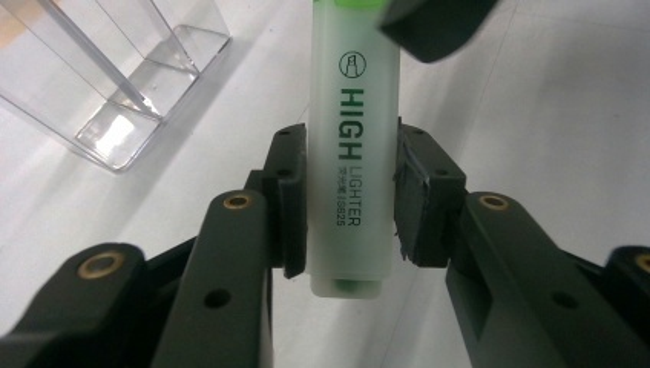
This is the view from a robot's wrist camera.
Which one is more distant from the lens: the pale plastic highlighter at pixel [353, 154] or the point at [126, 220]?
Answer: point at [126, 220]
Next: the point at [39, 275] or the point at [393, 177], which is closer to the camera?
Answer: point at [393, 177]
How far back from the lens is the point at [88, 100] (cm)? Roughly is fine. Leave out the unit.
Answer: 17
